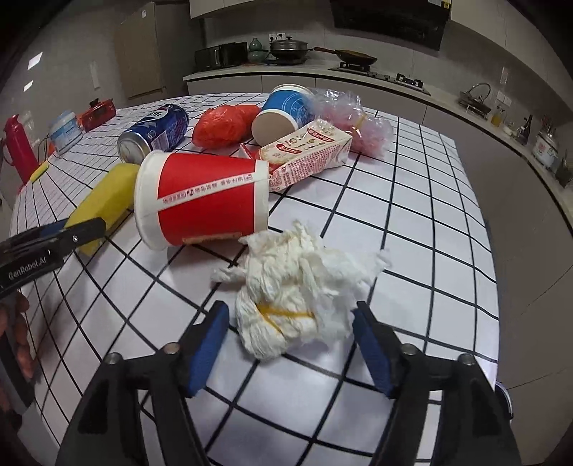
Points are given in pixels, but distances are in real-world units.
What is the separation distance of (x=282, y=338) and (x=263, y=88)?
1800 millimetres

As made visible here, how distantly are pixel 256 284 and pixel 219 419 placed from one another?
0.08m

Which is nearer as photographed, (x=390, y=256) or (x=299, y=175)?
(x=390, y=256)

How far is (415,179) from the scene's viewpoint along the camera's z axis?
0.21m

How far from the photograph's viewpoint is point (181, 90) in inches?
62.36

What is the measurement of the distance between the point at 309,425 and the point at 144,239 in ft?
0.46

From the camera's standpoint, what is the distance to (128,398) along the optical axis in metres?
0.05

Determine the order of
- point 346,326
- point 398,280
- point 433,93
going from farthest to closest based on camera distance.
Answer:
point 433,93 > point 398,280 > point 346,326

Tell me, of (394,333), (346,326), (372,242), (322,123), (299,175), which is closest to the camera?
(394,333)

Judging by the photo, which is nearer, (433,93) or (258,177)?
(258,177)

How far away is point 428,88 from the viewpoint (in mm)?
1135

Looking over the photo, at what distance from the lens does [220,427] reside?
0.08 meters

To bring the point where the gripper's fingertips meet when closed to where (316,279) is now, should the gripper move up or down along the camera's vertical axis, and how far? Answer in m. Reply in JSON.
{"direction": "up", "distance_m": 0.023}

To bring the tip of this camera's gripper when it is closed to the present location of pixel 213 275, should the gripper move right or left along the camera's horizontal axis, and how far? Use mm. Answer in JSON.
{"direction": "left", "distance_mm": 49}

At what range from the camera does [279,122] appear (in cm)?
20.3

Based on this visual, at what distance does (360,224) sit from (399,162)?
5.27 inches

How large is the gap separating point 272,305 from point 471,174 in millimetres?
1757

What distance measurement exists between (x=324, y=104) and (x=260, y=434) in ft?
0.94

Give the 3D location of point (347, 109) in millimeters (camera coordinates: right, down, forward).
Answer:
(64, -150, 199)

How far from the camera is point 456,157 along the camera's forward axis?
0.27m

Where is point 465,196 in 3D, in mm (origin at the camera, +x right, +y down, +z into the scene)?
(218, -63, 203)

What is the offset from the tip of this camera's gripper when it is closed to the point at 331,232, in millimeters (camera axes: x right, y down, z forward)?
(31, -48, 33)

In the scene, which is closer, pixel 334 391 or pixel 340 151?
pixel 334 391

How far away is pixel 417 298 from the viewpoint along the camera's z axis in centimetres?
12.8

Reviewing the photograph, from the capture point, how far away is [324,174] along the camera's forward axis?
20.8cm

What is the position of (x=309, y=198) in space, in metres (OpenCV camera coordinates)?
(0.018, -0.042, 0.185)

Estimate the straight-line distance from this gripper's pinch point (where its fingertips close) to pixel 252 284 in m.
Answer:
0.04
